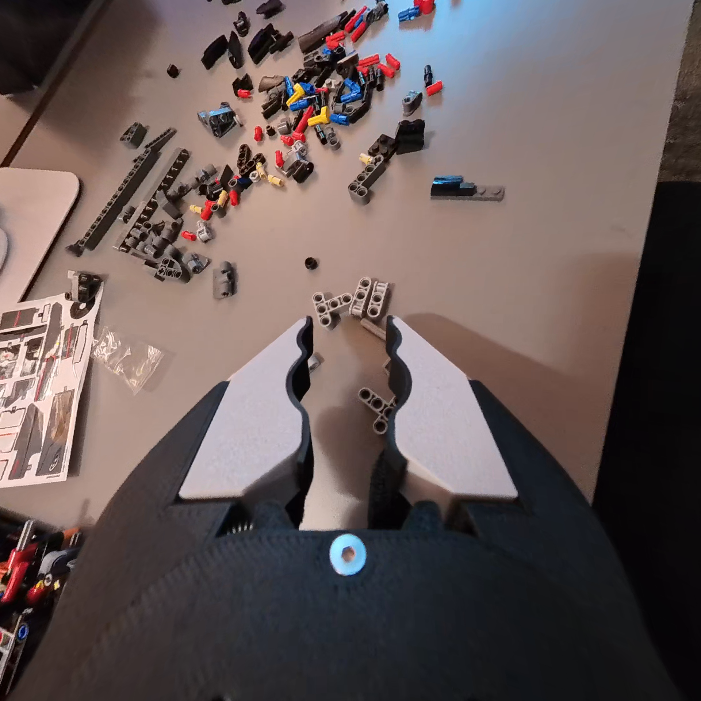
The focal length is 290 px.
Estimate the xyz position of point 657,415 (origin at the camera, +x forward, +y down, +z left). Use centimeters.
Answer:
(12.7, 2.8, -13.2)

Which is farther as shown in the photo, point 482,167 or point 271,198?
point 271,198

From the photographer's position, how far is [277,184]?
0.214 meters

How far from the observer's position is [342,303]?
17.2 cm

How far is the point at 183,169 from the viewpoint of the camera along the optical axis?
0.823ft

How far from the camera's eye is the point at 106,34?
35.0cm

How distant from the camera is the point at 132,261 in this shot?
0.233 meters

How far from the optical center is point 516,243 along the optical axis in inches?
6.37

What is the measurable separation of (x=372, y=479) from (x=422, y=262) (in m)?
0.123

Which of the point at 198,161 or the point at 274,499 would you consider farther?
the point at 198,161

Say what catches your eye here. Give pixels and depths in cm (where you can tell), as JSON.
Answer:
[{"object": "sticker sheet", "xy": [34, 387], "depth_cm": 22.5}, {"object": "small clear bag", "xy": [127, 356]}, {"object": "grey table", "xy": [512, 265], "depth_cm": 15.9}]

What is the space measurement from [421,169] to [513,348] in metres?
0.128

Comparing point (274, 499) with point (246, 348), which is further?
point (246, 348)

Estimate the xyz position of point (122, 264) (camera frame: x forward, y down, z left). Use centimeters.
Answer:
(23.9, -7.0, 18.6)

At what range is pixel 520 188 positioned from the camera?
16.9cm

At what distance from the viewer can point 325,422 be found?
163 mm

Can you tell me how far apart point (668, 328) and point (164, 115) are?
0.409 meters

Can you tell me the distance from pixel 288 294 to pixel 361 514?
13.5 cm
